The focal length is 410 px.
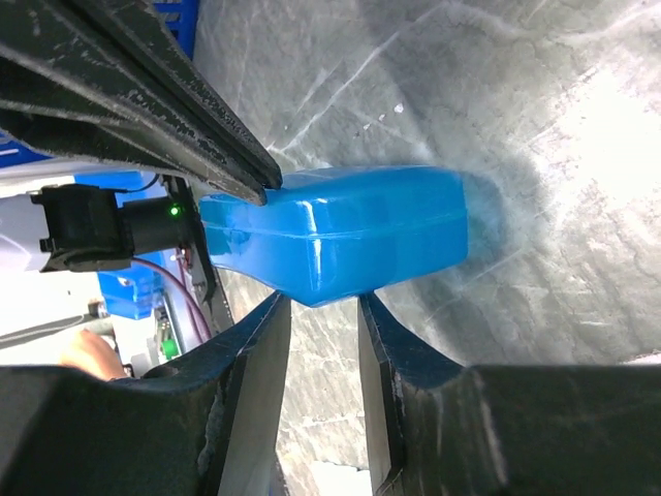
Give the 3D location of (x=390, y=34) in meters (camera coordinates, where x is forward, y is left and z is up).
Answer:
(0.142, -0.019, 0.074)

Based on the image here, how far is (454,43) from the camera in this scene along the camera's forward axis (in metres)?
0.12

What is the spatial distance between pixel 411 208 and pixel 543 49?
50 millimetres

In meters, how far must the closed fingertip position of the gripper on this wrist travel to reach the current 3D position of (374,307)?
0.04

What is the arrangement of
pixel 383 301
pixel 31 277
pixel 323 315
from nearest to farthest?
pixel 383 301
pixel 323 315
pixel 31 277

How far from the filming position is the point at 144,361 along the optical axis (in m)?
1.08

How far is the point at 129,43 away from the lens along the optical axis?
8.9 centimetres

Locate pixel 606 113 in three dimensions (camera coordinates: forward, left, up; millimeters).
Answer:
(90, -60, 30)

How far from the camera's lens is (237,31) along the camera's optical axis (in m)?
0.26

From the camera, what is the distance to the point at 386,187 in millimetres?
107

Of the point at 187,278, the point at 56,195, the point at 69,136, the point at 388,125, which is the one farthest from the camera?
the point at 187,278

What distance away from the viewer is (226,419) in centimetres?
6.3

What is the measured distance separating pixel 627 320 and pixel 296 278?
84 mm

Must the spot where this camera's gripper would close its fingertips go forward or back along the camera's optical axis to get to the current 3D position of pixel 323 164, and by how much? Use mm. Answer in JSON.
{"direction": "forward", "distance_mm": 50}

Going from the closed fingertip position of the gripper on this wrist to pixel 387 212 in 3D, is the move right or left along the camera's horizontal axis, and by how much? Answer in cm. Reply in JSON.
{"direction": "right", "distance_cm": 1.8}

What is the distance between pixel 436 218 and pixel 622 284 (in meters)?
0.05

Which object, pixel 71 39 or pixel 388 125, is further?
pixel 388 125

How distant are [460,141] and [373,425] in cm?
9.1

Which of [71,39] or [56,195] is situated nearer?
[71,39]

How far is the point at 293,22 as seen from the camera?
0.644 feet

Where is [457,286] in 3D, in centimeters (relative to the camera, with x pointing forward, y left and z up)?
(13.9, -4.1, -1.4)

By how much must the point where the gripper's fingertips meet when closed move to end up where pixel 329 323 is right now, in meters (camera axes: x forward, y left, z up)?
(0.079, -0.001, -0.025)

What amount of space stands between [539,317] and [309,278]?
0.07 m

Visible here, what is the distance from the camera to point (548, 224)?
107 millimetres

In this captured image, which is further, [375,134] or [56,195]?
[56,195]

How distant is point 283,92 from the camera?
220 millimetres
